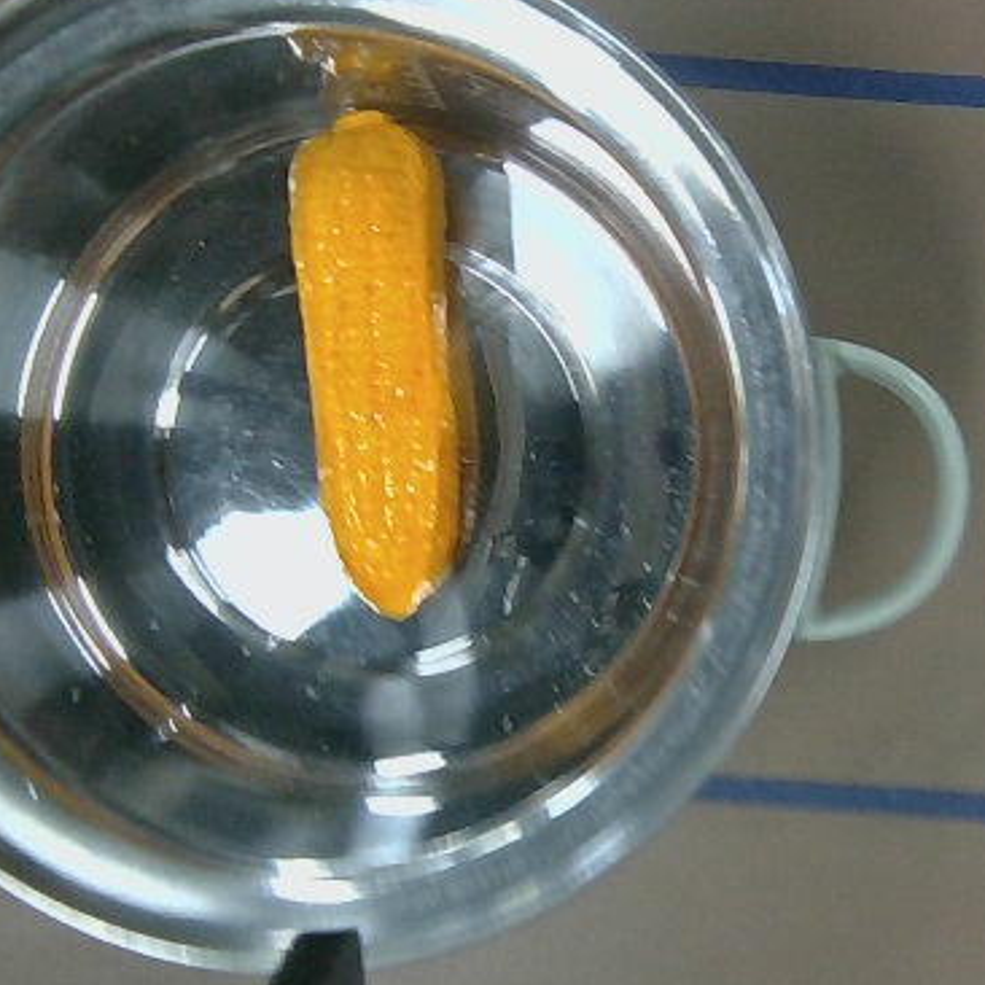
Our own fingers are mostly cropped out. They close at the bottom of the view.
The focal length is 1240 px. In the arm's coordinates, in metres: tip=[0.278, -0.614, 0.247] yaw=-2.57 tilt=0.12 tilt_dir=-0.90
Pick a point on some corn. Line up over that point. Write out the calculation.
Corn: at (364, 181)
Where the gripper would land: (707, 772)
Gap right in the image ~ -0.084 m
Gap up in the image ~ 0.147 m
Image right, in the arm's axes = (cos(yaw), sin(yaw)) = (cos(-2.57), sin(-2.57)) = (-0.841, -0.541)
Image up, in the arm's axes = (-sin(yaw), cos(yaw)) = (0.541, -0.841)
Move = gap right * image right + gap up * image up = -0.084 * (-0.841, -0.541) + 0.147 * (0.541, -0.841) = (0.150, -0.078) m
Goal = tip + move = (0.278, -0.614) + (0.150, -0.078) = (0.428, -0.692) m
Distance to move = sqrt(0.150**2 + (-0.078)**2) = 0.169 m
Lined up already (within 0.02 m)? 0.169 >= 0.02, so no
